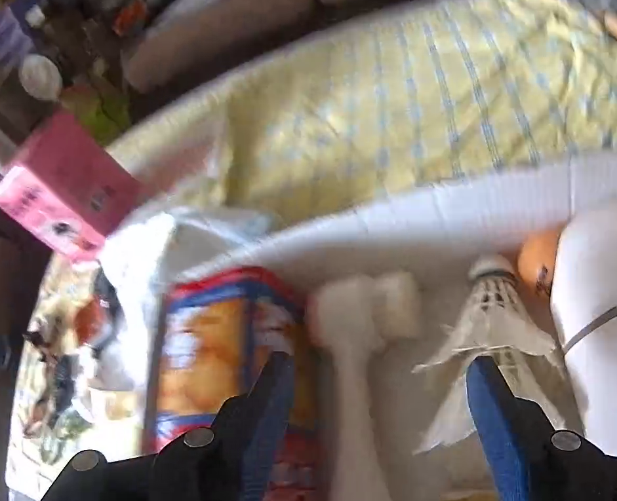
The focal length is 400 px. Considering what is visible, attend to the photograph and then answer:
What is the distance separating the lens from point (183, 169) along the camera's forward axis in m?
0.448

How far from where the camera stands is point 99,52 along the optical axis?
1.031 meters

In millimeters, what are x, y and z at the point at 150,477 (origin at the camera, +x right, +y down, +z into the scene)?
(-35, 47, 71)

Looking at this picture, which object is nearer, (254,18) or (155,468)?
(155,468)

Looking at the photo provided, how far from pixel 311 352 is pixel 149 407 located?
0.321ft

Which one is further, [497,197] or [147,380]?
[147,380]

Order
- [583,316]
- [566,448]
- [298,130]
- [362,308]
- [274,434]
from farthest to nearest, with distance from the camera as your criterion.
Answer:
[298,130]
[362,308]
[583,316]
[274,434]
[566,448]

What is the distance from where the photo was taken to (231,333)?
193mm

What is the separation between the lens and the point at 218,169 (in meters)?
0.405

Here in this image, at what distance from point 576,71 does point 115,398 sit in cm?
48.4

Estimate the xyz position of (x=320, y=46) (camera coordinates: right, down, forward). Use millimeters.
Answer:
(7, -259, 469)

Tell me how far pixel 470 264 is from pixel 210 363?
0.150 meters

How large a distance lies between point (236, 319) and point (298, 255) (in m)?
0.051

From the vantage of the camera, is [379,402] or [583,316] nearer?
[583,316]

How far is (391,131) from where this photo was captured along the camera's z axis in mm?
324

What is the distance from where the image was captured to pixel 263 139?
408mm

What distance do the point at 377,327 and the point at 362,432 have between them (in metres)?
0.055

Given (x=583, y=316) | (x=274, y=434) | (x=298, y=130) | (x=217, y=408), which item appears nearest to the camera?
(x=274, y=434)

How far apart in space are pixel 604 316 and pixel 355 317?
123 mm

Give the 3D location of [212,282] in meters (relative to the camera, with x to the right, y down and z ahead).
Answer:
(-0.053, 0.017, 0.220)

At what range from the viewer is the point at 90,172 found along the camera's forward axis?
1.371 ft

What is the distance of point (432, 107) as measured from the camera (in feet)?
1.045

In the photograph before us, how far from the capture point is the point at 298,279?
0.233 metres
